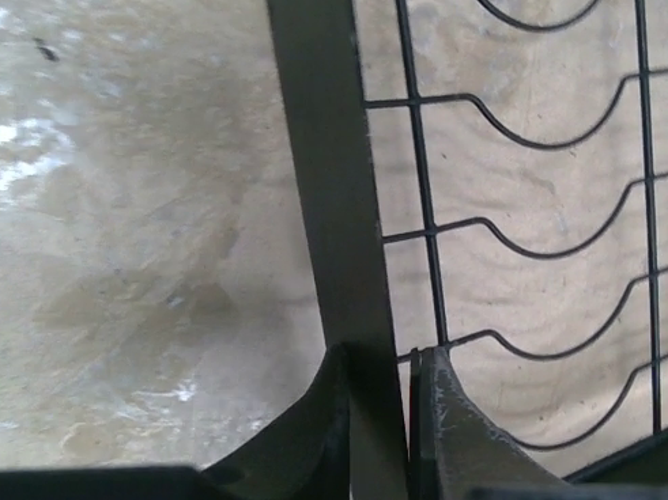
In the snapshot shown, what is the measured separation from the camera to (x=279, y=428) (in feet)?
0.300

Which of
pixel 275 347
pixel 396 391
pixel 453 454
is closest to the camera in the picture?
pixel 453 454

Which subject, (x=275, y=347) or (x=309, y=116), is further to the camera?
(x=275, y=347)

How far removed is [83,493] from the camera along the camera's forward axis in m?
0.036

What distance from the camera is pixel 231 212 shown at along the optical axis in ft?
0.554

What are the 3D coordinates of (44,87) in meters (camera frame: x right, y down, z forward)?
(-0.067, -0.038, 0.150)

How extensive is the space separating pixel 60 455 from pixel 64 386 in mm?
19

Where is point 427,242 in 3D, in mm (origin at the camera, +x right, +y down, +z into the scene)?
(31, -2, 192)

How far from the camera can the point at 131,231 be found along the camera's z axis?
0.527 feet

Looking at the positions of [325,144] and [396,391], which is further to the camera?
[325,144]

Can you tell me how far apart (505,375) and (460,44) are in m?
0.119

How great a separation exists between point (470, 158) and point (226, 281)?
87mm

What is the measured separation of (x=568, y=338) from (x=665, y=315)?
0.058 m

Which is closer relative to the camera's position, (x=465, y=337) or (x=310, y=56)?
(x=310, y=56)

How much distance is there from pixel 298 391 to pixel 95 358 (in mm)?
57

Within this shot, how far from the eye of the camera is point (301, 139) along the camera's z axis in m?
0.162

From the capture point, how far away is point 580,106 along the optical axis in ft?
0.671

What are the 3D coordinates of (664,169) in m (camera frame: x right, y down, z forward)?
(0.137, -0.034, 0.224)

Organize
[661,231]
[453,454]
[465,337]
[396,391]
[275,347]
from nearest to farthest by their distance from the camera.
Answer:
[453,454] < [396,391] < [275,347] < [465,337] < [661,231]

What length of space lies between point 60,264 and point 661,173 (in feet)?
0.709

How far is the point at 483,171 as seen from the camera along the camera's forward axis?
19.5cm

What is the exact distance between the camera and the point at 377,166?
181 mm

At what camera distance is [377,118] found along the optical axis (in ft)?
0.587
